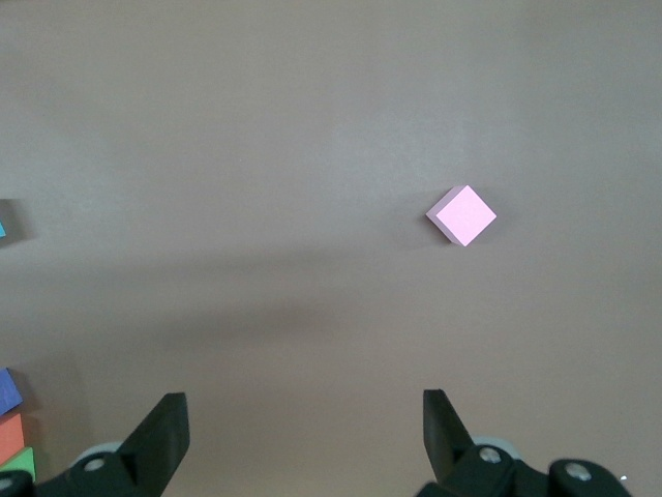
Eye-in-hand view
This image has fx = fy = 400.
Q1. What is the distance between the camera and the spot at pixel (513, 254)?
1: 93.1 centimetres
2: 60.5 centimetres
A1. 2

Q2. Work out how far the spot at pixel (250, 288) is from the camera's viewpoint.
1: 134.3 centimetres
2: 28.6 centimetres
3: 290.9 centimetres
4: 62.0 centimetres
A2. 4

Q3. how far away is the spot at pixel (83, 228) from the camera in this shot
1: 32.4 centimetres
2: 9.1 centimetres
3: 17.2 centimetres
4: 61.3 centimetres
A3. 4

Q4. distance from camera to the spot at pixel (604, 461)?
1: 90.0 centimetres
2: 45.8 centimetres
3: 64.2 centimetres
4: 126.2 centimetres
A4. 3

Q5. If I'm looking through this camera, how far away is the spot at pixel (237, 439)?
1: 65.1 centimetres
2: 16.4 centimetres
3: 32.7 centimetres
4: 129.6 centimetres
A5. 1

Q6. I'd like the distance from the camera to the spot at pixel (271, 134).
1: 100.6 centimetres
2: 20.4 centimetres
3: 59.1 centimetres
4: 34.7 centimetres
A6. 3

Q7. What's the depth of the spot at pixel (219, 89) in this frame?
1: 36.0 centimetres
2: 58.4 centimetres
A7. 2

